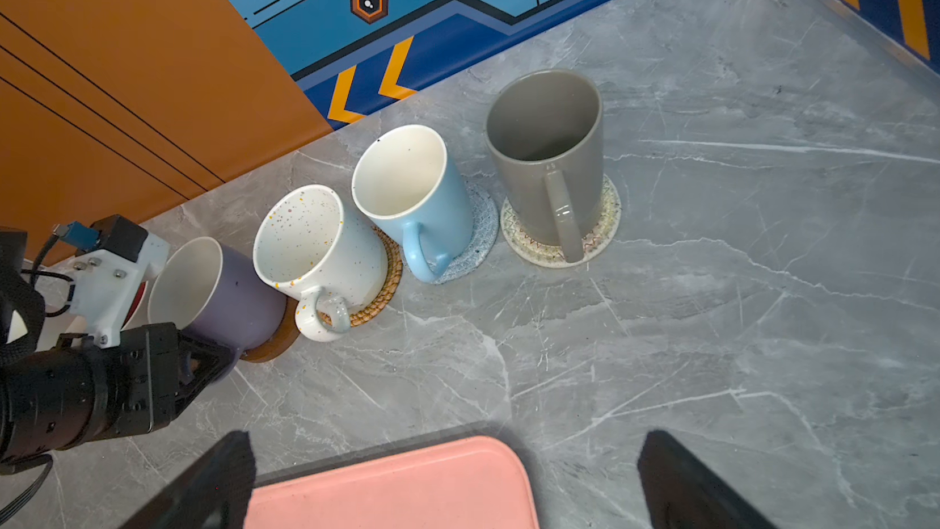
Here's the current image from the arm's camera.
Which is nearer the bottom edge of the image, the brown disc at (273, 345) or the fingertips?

The fingertips are nearer the bottom of the image than the brown disc at (273, 345).

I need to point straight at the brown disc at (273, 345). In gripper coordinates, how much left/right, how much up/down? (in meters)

Move the gripper 0.178 m to the left and 0.186 m down.

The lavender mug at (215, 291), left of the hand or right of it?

That's left.

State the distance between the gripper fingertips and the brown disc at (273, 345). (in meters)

I estimate 0.353 m.

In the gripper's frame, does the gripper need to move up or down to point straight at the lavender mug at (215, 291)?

Shift down.

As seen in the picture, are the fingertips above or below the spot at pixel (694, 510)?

The fingertips appear above the spot at pixel (694, 510) in the picture.

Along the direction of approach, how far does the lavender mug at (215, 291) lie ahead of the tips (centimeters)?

The lavender mug at (215, 291) is 20.7 cm ahead.

